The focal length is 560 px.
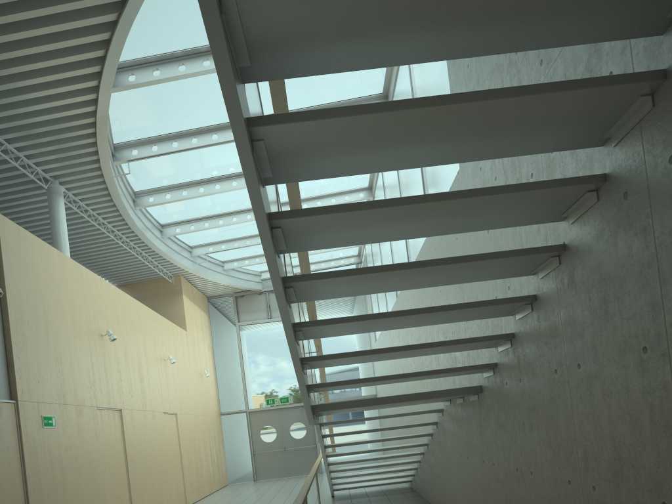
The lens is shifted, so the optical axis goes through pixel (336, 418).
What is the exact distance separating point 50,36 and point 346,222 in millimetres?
4692

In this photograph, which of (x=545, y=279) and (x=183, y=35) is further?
(x=183, y=35)

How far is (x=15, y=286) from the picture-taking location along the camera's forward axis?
20.5 feet

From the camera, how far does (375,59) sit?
1941 mm

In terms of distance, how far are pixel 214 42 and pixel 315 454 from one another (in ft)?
50.2

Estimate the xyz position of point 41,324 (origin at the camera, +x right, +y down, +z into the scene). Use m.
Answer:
(-3.54, -1.13, 6.70)

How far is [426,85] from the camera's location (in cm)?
581

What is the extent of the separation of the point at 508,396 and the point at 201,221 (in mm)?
9398

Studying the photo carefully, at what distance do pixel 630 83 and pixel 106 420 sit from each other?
7.90 m

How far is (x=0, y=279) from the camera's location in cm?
604

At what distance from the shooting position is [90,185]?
27.3 feet

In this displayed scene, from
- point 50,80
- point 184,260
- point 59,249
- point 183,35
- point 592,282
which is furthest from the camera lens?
point 184,260

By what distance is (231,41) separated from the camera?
5.74 ft

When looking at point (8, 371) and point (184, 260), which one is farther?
point (184, 260)

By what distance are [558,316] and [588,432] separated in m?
0.69

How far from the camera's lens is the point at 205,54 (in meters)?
6.55

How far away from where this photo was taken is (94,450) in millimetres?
7752

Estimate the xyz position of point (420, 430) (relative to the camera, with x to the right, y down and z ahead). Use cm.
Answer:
(133, 18, 882)

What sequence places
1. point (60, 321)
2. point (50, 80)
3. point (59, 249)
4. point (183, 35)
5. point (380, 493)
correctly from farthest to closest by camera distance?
point (380, 493)
point (59, 249)
point (60, 321)
point (183, 35)
point (50, 80)

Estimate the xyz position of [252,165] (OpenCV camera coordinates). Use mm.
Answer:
(-314, -950, 2091)

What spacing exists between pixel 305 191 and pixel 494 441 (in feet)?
27.4

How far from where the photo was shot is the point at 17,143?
268 inches

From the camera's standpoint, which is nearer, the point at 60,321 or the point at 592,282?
the point at 592,282
